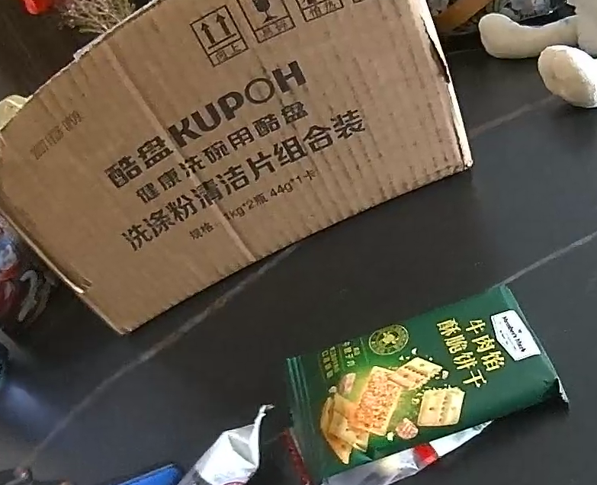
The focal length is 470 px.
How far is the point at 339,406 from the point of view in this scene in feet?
0.46

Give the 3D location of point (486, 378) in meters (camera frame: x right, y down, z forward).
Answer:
(0.056, 0.040, 0.128)

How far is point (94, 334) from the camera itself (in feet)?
1.03

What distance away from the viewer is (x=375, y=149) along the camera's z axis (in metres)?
0.23

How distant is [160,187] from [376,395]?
0.497ft

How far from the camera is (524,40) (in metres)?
0.33

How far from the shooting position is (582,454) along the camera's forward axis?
109 millimetres

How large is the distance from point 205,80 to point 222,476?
16.3 cm

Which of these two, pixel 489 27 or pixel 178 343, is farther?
pixel 489 27

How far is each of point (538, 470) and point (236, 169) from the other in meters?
0.18

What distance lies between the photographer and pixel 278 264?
257 mm

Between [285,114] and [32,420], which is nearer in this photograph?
[285,114]

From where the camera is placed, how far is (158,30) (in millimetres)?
185

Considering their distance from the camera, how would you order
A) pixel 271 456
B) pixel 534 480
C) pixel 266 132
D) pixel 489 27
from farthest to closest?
pixel 489 27
pixel 266 132
pixel 271 456
pixel 534 480

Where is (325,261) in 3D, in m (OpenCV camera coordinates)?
(0.014, 0.010, 0.238)

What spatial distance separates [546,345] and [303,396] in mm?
87

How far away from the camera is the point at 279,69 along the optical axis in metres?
0.20

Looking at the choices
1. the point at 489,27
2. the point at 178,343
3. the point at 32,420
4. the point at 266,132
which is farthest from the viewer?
the point at 489,27

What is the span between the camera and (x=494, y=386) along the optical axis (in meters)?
0.12

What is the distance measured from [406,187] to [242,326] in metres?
0.11

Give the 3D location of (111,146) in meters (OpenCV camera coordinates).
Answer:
(-0.091, -0.050, 0.212)

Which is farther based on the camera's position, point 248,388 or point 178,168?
point 178,168

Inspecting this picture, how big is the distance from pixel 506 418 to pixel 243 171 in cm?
16.4
